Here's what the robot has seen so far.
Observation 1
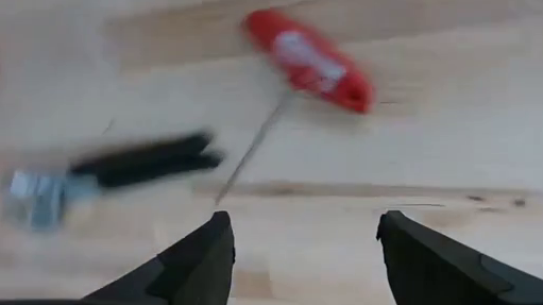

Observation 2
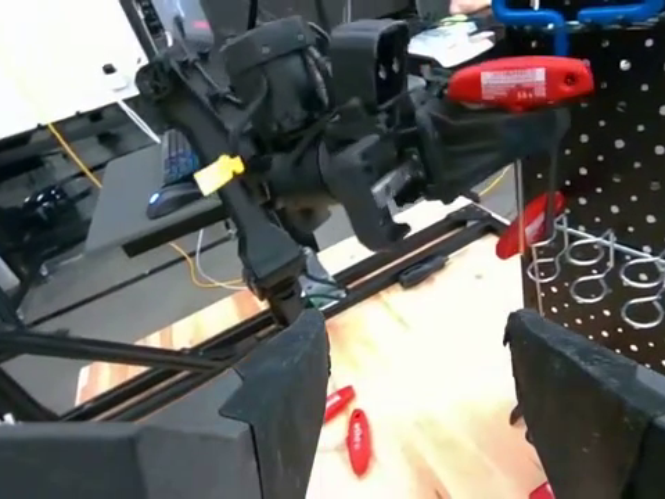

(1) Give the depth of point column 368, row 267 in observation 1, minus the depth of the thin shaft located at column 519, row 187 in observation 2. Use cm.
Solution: -14.7 cm
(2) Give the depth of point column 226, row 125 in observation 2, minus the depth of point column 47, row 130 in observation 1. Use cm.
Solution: 17.6 cm
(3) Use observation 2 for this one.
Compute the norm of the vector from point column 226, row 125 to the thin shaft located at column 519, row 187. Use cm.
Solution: ~27.3 cm
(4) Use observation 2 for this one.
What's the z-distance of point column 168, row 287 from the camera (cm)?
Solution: ~252.1 cm
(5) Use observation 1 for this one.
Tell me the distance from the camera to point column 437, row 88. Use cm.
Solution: ~17.1 cm
